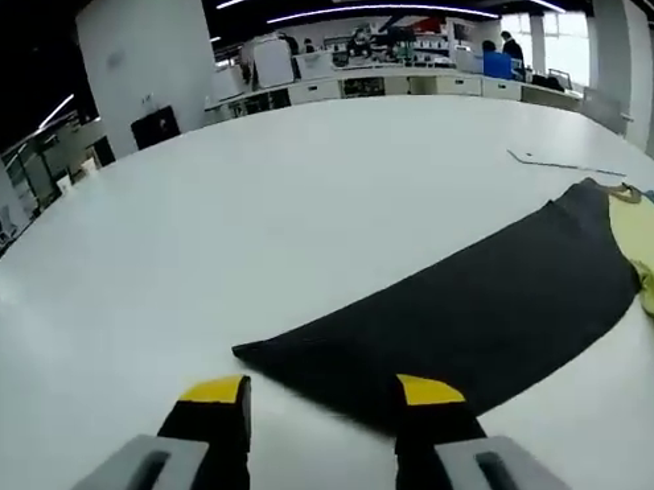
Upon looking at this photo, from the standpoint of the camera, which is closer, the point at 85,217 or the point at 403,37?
the point at 85,217

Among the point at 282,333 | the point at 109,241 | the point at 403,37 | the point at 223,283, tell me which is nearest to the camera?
the point at 282,333

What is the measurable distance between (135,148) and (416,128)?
2555 millimetres

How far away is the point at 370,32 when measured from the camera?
4.474 m

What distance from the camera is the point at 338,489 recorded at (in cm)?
8.7

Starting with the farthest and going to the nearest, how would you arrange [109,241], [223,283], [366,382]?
[109,241] > [223,283] > [366,382]

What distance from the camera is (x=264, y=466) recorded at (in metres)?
0.098

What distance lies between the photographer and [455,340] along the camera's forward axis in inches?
5.47

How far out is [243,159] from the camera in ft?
1.504

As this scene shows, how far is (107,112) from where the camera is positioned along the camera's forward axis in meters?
1.769

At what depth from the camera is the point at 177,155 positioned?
0.629m

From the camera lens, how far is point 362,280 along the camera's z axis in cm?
18.9

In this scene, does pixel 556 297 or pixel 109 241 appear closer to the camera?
pixel 556 297

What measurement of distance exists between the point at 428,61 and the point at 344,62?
1.731m

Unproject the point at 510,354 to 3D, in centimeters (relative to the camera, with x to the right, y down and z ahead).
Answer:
(10.4, 6.0, 12.3)

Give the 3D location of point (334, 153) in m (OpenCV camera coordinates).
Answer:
(0.012, -0.135, 0.398)

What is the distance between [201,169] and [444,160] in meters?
0.408

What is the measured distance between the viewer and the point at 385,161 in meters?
0.349

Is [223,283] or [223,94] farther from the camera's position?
[223,94]

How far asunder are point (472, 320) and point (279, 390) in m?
0.118

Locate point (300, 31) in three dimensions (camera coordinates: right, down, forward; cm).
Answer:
(-52.3, -464.2, 469.2)

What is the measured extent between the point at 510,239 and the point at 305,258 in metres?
0.171

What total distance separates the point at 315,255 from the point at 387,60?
6.088m
